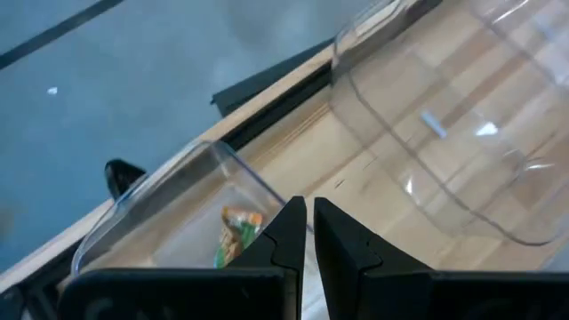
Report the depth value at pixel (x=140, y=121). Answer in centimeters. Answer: 129.5cm
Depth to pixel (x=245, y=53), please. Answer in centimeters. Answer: 139.7cm
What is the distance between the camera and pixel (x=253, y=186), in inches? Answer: 13.4in
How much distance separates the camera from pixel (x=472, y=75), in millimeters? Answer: 387mm
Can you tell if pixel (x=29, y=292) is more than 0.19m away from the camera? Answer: yep
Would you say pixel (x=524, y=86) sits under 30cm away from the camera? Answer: nope
